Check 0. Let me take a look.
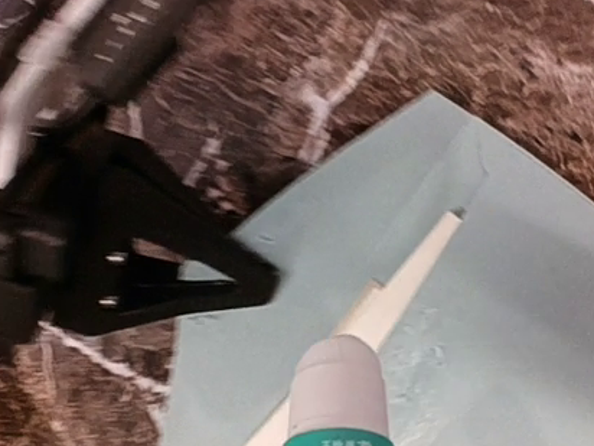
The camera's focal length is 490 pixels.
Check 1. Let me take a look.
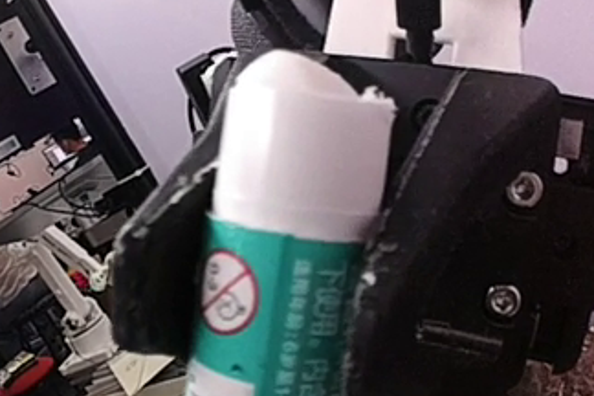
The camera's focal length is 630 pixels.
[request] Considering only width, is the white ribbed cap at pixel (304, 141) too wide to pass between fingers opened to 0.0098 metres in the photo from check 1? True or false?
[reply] true
